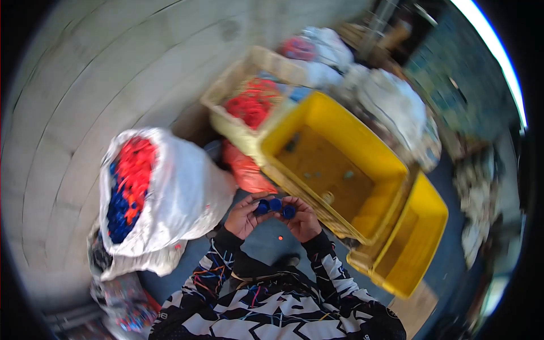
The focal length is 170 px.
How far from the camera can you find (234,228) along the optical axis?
389mm

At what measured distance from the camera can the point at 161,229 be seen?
1.771ft

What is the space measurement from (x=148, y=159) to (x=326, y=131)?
0.86 m

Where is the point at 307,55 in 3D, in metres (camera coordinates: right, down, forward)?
(0.362, -1.009, 1.243)

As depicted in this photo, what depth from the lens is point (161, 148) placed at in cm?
52.5

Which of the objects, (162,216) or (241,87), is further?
(241,87)

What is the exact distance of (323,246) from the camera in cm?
38.7

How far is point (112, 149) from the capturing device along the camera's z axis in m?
0.51

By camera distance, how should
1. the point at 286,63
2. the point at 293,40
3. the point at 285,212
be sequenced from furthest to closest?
the point at 293,40
the point at 286,63
the point at 285,212

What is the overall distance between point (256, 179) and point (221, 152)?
13.39 inches

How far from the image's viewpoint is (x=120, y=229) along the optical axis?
50.4 centimetres

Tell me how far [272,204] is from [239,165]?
32.77 inches

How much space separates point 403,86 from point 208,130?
134.9cm

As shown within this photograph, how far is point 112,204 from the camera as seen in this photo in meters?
0.53

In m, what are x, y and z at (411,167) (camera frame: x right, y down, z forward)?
(0.912, -0.020, 0.811)

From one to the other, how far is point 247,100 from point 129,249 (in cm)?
92.2

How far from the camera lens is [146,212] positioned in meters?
0.47

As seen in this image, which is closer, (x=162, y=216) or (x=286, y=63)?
(x=162, y=216)

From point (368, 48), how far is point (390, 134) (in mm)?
2031

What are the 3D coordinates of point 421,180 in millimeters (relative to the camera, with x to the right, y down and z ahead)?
(850, 55, 663)

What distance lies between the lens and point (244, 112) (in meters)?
0.92

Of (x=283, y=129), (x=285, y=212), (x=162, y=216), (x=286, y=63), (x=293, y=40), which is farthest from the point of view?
(x=293, y=40)

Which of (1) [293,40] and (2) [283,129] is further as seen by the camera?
(1) [293,40]
